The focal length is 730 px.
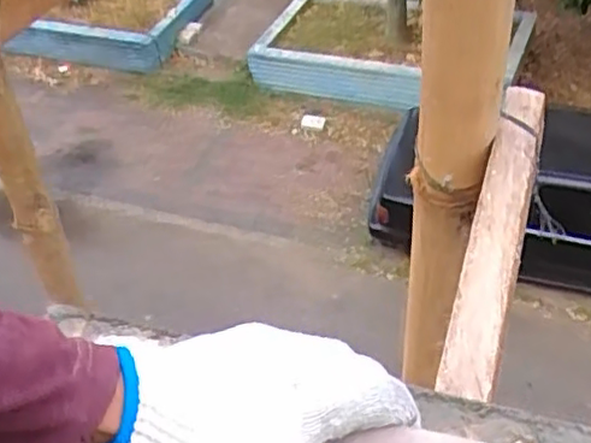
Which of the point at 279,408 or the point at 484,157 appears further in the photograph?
the point at 484,157

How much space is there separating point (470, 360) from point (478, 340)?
19 millimetres

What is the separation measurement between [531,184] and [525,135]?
5.1 cm

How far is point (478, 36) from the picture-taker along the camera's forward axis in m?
0.535

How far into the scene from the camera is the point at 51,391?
0.305m

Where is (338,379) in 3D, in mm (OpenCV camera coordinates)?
(21, 78, 360)

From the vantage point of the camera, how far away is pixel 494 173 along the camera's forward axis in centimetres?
58.4

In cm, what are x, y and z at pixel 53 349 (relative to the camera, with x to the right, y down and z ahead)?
(-10.5, 5.6, 31.6)

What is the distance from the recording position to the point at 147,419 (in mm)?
326

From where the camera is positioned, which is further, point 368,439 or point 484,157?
point 484,157

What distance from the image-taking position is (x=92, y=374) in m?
0.315

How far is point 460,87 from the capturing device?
56.5 centimetres

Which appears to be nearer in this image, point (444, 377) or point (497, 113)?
point (444, 377)

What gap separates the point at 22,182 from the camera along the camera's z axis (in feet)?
3.413

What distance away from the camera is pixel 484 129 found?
1.967ft

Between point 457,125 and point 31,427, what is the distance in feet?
1.342

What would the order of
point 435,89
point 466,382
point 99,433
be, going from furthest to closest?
point 435,89 > point 466,382 > point 99,433

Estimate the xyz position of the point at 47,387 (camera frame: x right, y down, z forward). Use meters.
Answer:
(-0.104, 0.070, 0.305)

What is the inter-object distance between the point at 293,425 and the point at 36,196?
831 mm

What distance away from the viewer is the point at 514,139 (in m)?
0.609

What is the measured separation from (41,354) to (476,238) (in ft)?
1.102

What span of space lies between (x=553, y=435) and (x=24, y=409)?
0.288 meters

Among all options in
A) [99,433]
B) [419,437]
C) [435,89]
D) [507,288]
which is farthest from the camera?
[435,89]
